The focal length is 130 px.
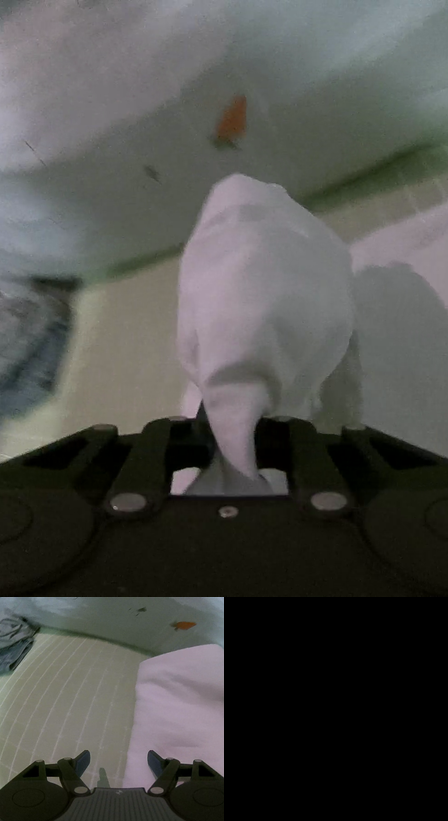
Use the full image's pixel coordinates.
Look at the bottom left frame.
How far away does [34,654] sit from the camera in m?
0.353

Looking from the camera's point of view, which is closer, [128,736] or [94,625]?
[128,736]

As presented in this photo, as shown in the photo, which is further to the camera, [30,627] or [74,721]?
[30,627]

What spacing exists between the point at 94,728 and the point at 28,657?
1.109ft

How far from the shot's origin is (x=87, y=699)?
0.283 m

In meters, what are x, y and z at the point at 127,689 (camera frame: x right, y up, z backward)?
(0.037, 0.049, -0.312)

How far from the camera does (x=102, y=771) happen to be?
0.673 ft

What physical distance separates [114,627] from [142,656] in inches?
5.31

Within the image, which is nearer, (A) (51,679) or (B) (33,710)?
(B) (33,710)

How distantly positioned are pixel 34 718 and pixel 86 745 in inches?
5.10

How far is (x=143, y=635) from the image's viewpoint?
13.98 inches

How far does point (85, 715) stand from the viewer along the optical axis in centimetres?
26.1

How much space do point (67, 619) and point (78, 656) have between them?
184mm

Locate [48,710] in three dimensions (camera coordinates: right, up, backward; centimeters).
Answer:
(-13.7, -0.1, -25.4)

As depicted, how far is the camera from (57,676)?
12.14 inches

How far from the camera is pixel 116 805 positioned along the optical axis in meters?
0.046

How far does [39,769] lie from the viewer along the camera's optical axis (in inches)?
2.89
